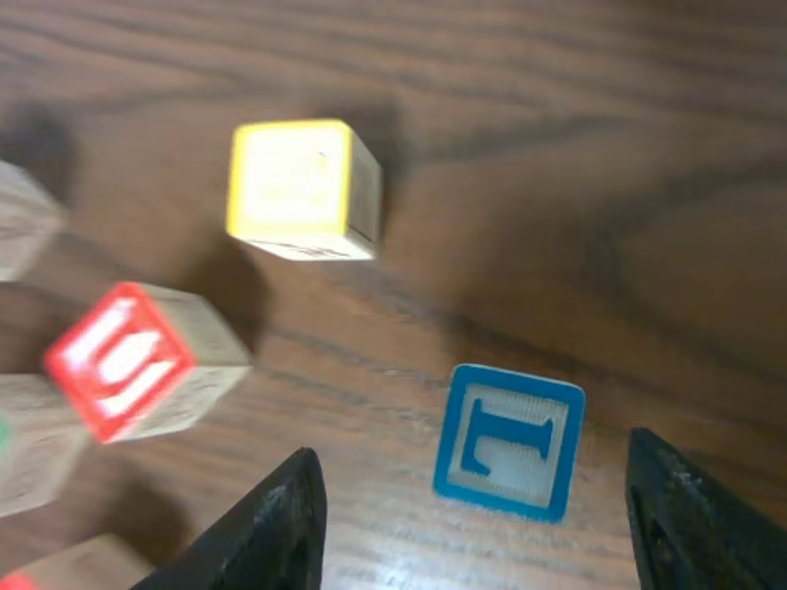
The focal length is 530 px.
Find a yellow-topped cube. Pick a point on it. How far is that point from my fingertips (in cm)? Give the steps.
Where the fingertips would meet: at (457, 487), depth ≈ 9.5 cm
Yellow-topped cube: at (305, 169), depth ≈ 13.4 cm
Ahead = object depth - fingertip depth = 13.4 - 9.5 = 3.9 cm
Right of the fingertips ≈ -3.8 cm
Down from the fingertips ≈ -6.6 cm
Distance = √(ahead² + right² + down²) = √(3.9² + (-3.8)² + (-6.6)²) = 8.6 cm
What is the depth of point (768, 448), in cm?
13.9
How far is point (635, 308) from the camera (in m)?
0.148
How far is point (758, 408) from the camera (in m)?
0.140
